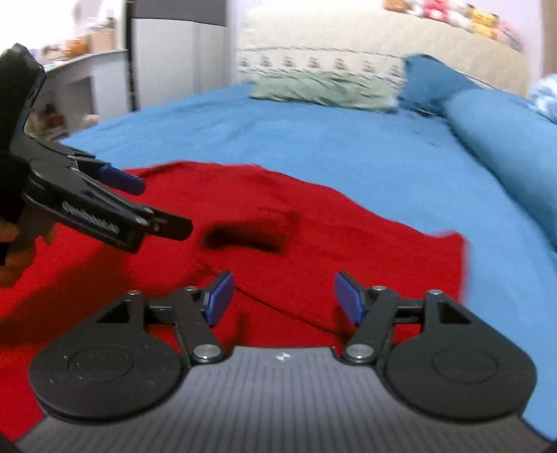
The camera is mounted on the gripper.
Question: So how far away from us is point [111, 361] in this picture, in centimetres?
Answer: 4.6 cm

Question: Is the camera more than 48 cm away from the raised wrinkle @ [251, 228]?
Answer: No

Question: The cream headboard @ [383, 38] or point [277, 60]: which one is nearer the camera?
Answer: The cream headboard @ [383, 38]

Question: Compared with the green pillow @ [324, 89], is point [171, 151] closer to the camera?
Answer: Yes

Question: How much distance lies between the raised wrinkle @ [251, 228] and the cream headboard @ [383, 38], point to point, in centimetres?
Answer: 136.4 cm

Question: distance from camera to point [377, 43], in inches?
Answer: 40.9 in

